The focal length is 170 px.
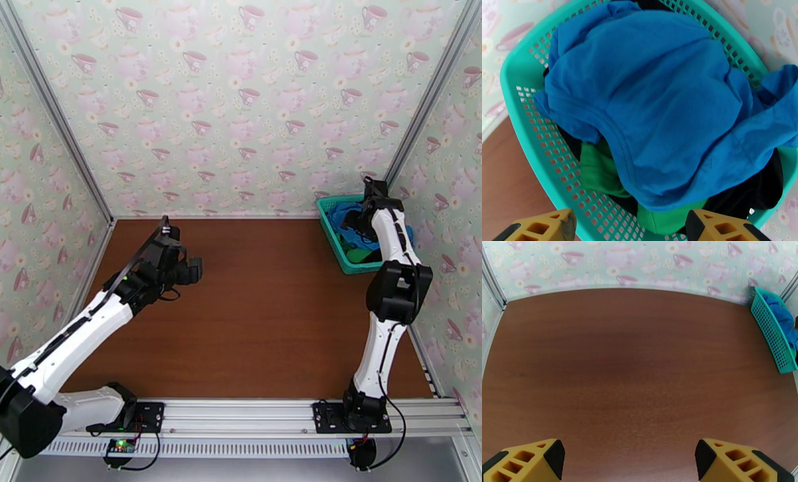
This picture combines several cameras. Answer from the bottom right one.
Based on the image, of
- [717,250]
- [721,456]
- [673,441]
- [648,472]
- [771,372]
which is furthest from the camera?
[771,372]

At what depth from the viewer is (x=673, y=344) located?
1.282 ft

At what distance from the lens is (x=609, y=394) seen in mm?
328

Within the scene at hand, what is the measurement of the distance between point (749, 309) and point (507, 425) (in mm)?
872

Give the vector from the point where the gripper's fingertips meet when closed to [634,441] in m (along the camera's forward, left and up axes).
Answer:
(0.205, 0.001, -0.095)

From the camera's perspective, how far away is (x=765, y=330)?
1.432 ft

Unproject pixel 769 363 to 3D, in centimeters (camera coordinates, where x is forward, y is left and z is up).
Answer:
(41.3, -46.3, 0.9)

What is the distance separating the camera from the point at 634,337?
15.24 inches

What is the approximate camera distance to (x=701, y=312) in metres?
0.450

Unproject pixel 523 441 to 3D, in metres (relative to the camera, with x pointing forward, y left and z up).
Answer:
(0.262, 0.233, -0.159)

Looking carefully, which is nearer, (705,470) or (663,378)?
(705,470)

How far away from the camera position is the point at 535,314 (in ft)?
1.282

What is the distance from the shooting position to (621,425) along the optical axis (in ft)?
1.003

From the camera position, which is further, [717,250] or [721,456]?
[717,250]

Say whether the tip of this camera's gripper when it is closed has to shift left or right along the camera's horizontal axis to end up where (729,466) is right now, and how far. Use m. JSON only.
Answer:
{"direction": "right", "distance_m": 0.043}

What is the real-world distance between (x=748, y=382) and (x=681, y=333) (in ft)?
0.780

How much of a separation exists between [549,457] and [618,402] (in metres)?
0.256

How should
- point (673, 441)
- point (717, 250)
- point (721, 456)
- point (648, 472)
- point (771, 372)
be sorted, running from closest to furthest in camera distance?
point (721, 456) < point (648, 472) < point (673, 441) < point (717, 250) < point (771, 372)

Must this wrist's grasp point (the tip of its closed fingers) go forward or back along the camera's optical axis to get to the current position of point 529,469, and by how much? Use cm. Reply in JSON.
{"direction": "back", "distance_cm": 3.9}

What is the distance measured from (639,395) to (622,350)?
108 mm

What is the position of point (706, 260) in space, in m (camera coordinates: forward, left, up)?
(0.391, -0.223, 0.322)

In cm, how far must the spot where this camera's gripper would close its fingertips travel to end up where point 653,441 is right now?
23.2

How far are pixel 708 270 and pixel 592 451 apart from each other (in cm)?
58.4

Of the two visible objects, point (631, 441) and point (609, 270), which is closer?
point (631, 441)

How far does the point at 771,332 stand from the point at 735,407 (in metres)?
0.327

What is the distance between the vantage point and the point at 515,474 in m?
0.043

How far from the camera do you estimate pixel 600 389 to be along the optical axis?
0.330 meters
